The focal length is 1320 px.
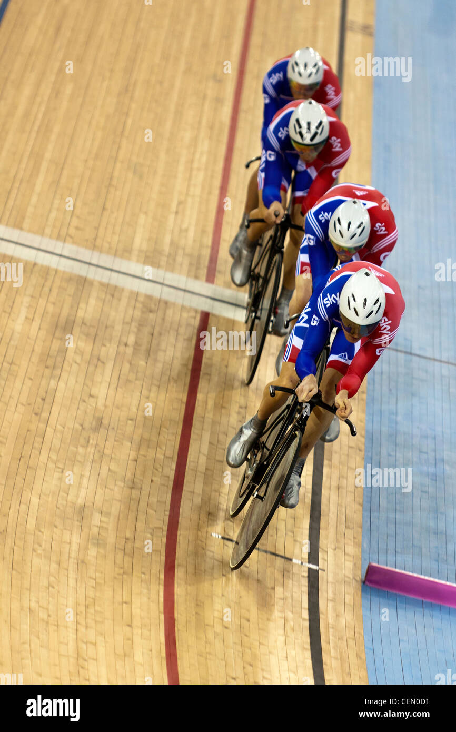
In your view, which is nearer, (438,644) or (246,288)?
(438,644)

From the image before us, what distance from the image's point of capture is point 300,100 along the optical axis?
7.33 metres

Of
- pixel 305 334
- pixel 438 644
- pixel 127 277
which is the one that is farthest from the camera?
pixel 127 277

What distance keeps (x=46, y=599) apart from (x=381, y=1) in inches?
387

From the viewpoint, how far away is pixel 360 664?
22.2 ft

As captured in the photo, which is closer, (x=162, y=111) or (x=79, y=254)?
(x=79, y=254)

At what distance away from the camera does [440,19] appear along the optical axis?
1434 centimetres

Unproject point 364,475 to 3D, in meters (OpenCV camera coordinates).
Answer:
(0.83, 0.67, 8.07)

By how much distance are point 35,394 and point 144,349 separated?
95cm

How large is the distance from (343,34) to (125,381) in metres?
6.37

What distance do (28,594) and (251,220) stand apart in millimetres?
2917

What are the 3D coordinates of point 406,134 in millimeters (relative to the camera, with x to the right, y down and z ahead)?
(1644, -2133, 12180)

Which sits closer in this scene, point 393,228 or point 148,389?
point 393,228

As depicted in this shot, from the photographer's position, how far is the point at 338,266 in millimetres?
6215

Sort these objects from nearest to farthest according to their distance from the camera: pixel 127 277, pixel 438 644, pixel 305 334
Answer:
pixel 305 334, pixel 438 644, pixel 127 277

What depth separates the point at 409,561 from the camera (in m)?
7.67

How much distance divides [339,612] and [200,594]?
790mm

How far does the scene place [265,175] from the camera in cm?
745

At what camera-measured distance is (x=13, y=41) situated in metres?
11.6

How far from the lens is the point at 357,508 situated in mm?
7781

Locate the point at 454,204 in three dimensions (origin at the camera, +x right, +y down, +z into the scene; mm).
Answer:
(1944, -1389, 11359)

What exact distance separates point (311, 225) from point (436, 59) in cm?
769

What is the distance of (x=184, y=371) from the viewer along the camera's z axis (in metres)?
8.43
